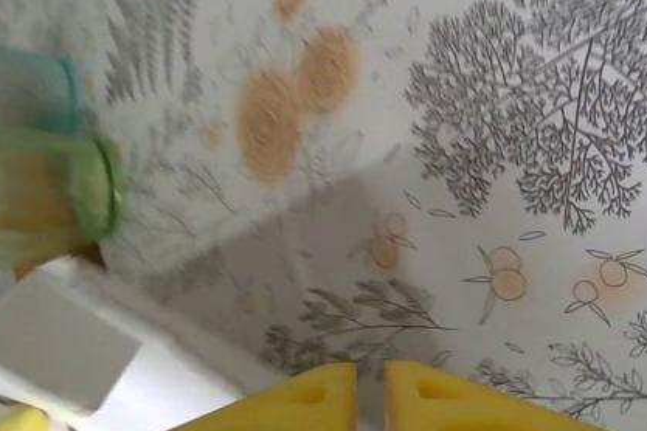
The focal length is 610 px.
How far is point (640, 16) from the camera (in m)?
0.139
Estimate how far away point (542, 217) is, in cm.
16.0
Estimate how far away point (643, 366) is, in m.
0.142
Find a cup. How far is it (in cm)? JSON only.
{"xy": [8, 196], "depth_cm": 30.4}
